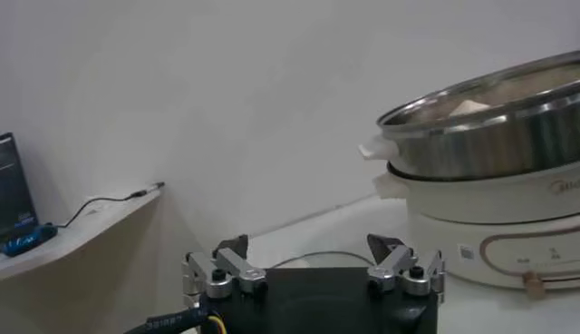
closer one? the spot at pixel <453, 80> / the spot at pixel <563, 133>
The spot at pixel <563, 133>.
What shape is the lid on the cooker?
Round
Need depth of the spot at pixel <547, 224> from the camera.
~28.7 cm.
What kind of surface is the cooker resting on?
It is resting on a plain white surface next to a pale wall.
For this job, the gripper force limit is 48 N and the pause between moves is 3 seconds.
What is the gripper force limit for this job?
48 N
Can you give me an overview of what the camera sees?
A black gripper with silver metal linkages is at the bottom of the view, with some wires beside it. To the right is a white electric cooker with a metal tier and a lid on top. On the left, part of a dark screen and a cable sit on a white shelf or ledge in front of a plain wall.
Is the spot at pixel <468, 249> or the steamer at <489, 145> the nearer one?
The steamer at <489, 145>.
